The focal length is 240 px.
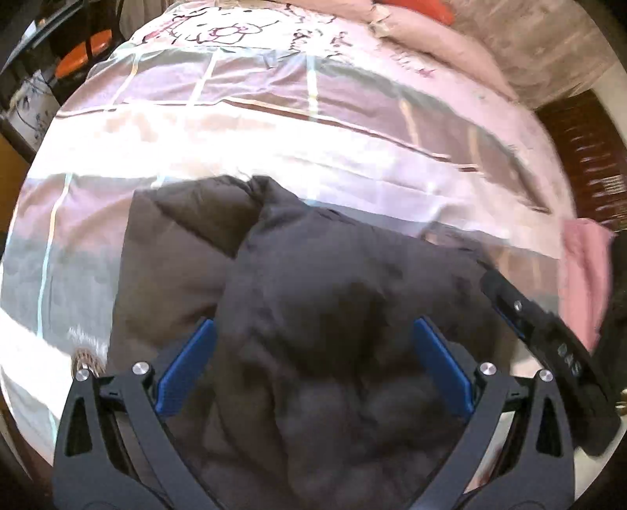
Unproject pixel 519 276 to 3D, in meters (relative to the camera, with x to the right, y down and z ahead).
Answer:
(0.446, 0.054, 0.380)

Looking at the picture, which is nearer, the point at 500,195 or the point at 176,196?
the point at 176,196

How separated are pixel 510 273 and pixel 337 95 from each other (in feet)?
1.59

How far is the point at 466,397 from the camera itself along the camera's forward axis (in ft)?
0.19

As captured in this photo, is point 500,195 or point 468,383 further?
point 500,195

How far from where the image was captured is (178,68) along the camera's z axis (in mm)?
307

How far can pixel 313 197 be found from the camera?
0.30 m

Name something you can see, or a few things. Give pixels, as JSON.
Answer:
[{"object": "pink garment", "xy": [579, 274]}, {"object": "dark grey-brown puffer jacket", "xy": [313, 297]}]

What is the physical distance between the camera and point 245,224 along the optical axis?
0.810ft

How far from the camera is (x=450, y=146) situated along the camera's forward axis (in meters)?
0.41

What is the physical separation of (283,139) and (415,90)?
38.3 cm

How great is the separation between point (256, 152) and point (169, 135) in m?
0.14

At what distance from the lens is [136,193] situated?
0.748ft

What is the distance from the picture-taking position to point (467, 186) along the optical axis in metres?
0.39

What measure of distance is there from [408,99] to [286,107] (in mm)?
288

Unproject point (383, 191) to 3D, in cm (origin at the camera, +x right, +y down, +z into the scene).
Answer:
(10.1, -8.7, 33.2)

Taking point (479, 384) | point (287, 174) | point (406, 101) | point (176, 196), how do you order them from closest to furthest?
point (479, 384) < point (176, 196) < point (287, 174) < point (406, 101)

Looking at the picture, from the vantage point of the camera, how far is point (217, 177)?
0.26m
